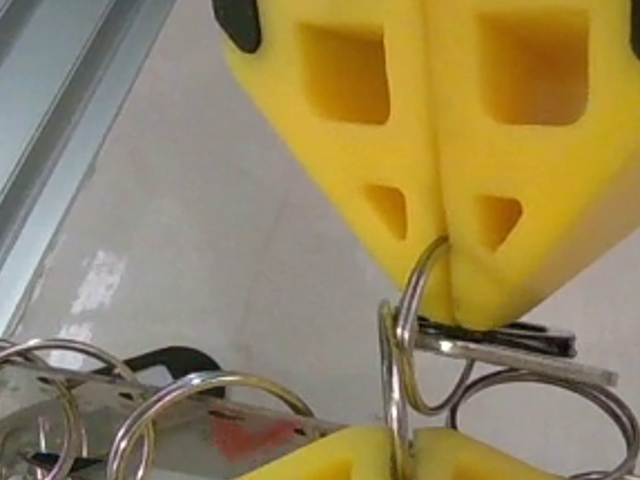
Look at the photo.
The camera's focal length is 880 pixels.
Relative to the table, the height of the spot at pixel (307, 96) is 14.1 centimeters.
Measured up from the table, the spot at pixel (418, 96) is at 14.8 centimeters.
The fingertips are 11.7 centimeters off the table.
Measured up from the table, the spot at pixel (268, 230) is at 0.0 centimeters.
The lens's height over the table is 21.3 centimeters.
